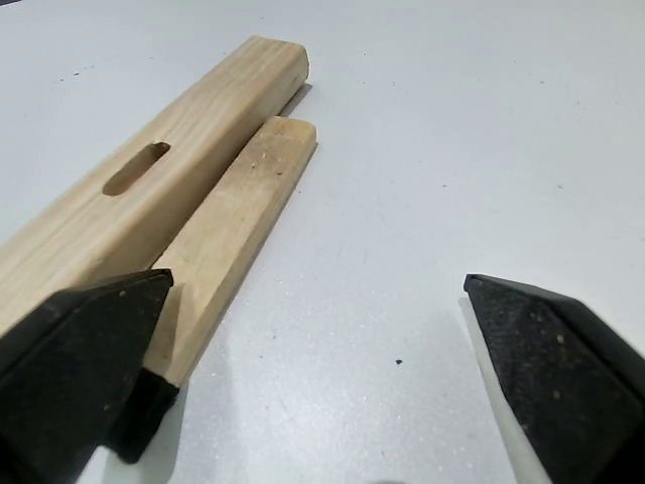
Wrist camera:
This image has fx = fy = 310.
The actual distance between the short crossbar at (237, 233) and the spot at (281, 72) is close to 94 millimeters.
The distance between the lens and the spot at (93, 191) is 109 millimeters.
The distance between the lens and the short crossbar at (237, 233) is 111 millimeters.
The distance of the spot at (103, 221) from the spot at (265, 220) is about 53 millimeters.
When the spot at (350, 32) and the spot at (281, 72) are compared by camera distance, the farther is the spot at (350, 32).
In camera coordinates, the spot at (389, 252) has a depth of 115 millimeters.
